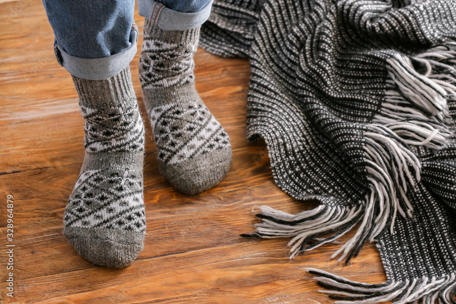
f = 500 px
What's the camera depth reading for the blanket fringe located at x=306, y=225, in m? A rough figure will do. Format: JSON Answer: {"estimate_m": 0.84}
Length of the blanket fringe located at x=306, y=225 (longest side), in m? A rough figure will do. Format: JSON Answer: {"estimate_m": 0.20}
width of the gray knitted sock located at x=108, y=175, in m? A rough figure will do. Format: JSON Answer: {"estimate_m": 0.10}
Along whichever side is longest, how long is the sock cuff located at x=106, y=91, in m? A rough figure will do. Format: JSON Answer: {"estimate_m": 0.09}
Tell me the actual length of the sock toe located at x=106, y=246. I need it in m. A rough figure will do. Format: JSON Answer: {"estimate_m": 0.12}
